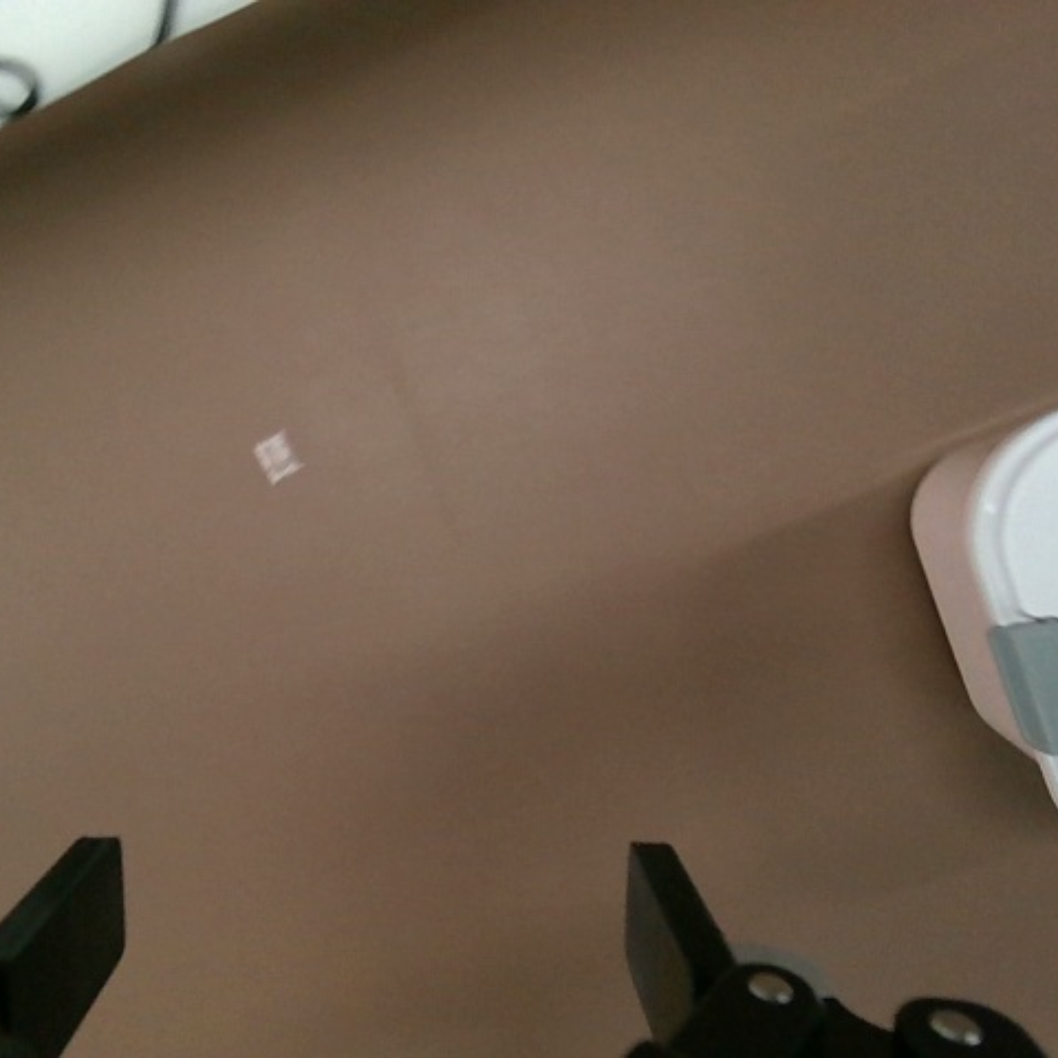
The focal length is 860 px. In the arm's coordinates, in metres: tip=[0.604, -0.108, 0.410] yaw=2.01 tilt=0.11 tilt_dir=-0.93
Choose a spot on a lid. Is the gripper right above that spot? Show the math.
Lid: at (1050, 523)
Where the gripper would land: (486, 564)
Offset right in the picture ≈ 0.268 m
Offset up in the picture ≈ 0.037 m
Picture right, in the arm's axes = (cos(yaw), sin(yaw)) = (cos(2.01), sin(2.01)) = (-0.425, 0.905)
Picture up, in the arm's axes = (-sin(yaw), cos(yaw)) = (-0.905, -0.425)
Move = offset right * picture right + offset up * picture up = 0.268 * (-0.425, 0.905) + 0.037 * (-0.905, -0.425) = (-0.147, 0.227) m
New position = tip + move = (0.604, -0.108) + (-0.147, 0.227) = (0.457, 0.119) m
Distance to move = sqrt((-0.147)^2 + 0.227^2) = 0.270 m
Lined up (within 0.02 m)? 0.270 >= 0.02, so no
